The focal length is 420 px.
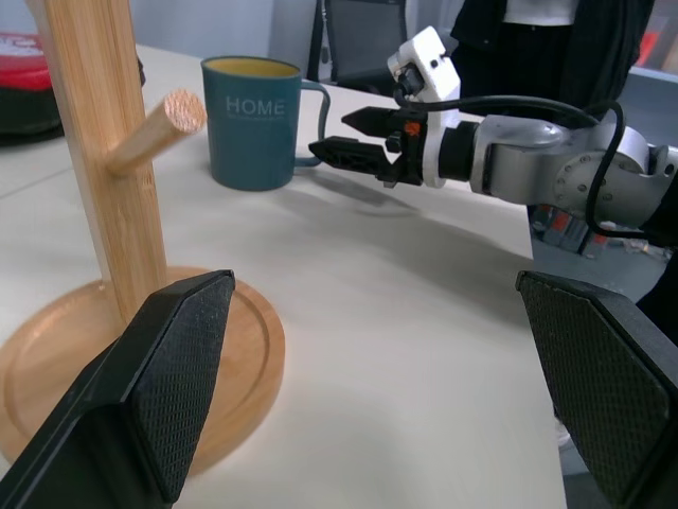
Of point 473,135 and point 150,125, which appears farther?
point 473,135

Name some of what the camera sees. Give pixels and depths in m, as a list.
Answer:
- mug [252,122]: 0.329 m

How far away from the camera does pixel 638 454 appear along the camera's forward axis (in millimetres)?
62

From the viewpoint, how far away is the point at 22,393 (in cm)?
17.3

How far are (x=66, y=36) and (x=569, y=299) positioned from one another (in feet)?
0.492

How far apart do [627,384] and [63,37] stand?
0.162m

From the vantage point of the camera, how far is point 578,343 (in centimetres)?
7.8

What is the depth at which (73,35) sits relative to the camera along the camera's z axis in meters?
0.121

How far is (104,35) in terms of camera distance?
0.122 metres

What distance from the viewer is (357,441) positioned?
0.610ft

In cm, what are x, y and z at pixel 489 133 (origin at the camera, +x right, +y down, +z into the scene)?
(11.2, -9.1, 31.3)

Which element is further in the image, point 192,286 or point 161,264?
point 161,264

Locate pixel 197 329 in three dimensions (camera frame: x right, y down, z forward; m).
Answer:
(-0.027, 0.014, 0.079)

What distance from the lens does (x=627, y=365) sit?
0.064m

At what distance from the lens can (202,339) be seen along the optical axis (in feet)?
0.267

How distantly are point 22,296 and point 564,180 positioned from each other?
348 mm

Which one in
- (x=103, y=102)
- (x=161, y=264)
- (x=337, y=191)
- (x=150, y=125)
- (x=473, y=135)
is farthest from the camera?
(x=337, y=191)
